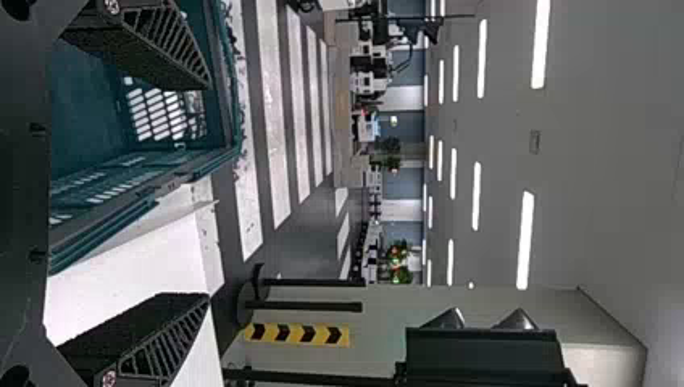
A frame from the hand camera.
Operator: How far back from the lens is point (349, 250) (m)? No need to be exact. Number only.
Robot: 8.41
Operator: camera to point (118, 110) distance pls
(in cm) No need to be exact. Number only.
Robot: 46
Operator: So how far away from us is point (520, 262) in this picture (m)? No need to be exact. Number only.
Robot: 4.12
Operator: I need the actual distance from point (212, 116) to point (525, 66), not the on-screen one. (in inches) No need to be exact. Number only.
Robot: 180
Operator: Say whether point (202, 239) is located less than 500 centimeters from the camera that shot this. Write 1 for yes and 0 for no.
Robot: 1
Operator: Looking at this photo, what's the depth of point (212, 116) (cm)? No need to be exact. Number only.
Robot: 42
